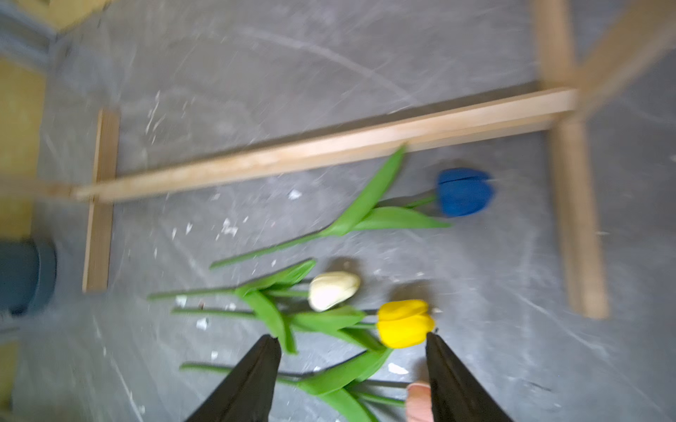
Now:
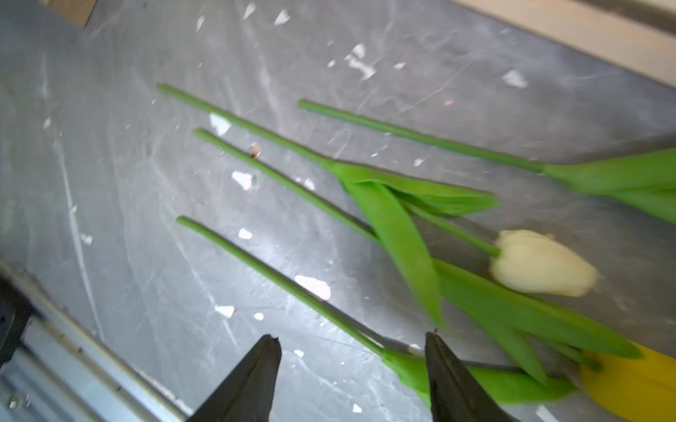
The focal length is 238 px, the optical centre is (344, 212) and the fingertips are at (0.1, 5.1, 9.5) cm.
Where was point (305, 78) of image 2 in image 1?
[209, 251]
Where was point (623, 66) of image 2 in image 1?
[334, 161]
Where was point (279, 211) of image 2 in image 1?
[224, 331]
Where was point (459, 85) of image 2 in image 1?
[274, 212]
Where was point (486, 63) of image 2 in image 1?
[279, 194]
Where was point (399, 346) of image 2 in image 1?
[309, 373]
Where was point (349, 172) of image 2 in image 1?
[241, 291]
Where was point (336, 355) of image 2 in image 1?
[283, 400]
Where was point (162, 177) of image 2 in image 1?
[166, 347]
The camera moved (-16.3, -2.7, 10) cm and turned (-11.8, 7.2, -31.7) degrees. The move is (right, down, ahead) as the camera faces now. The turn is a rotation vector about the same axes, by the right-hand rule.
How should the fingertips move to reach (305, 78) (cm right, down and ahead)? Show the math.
Same point in image 1: (209, 251)
Lens distortion: small
Corrected for the turn = (209, 251) rotated by (11.8, -7.2, 31.7) degrees = (178, 112)
Parallax in x = 178 − 305 = -127 px
Pixels from centre = 178 − 344 = -166 px
Depth = (focal length × move right − pixels from centre × move ahead) ÷ parallax = (238 × (-16.3) − (-166) × 10) ÷ (-127) = (-3879.4 − (-1660)) ÷ (-127) = -2219.4 ÷ (-127) = 17.5 cm
Right of the camera ≈ -3.0 cm
Down from the camera ≈ -9.2 cm
Offset = (right, down, depth) − fingertips = (-3.0, -9.2, 17.5) − (0.1, 5.1, 9.5) = (-3.1, -14.3, 8.0) cm
If I closed now, would that point be between the fingertips? no
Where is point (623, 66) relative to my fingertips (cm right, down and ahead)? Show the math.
Same point in image 1: (334, 161)
Lens distortion: small
Corrected for the turn = (334, 161) rotated by (11.8, -7.2, 31.7) degrees = (348, 103)
Parallax in x = 348 − 623 = -275 px
Pixels from centre = 348 − 344 = 4 px
Depth = (focal length × move right − pixels from centre × move ahead) ÷ parallax = (238 × (-16.3) − 4 × 10) ÷ (-275) = (-3879.4 − 40) ÷ (-275) = -3919.4 ÷ (-275) = 14.3 cm
Right of the camera ≈ 16.8 cm
Down from the camera ≈ -8.2 cm
Offset = (right, down, depth) − fingertips = (16.8, -8.2, 14.3) − (0.1, 5.1, 9.5) = (16.7, -13.3, 4.8) cm
If I closed now, would that point be between the fingertips? no
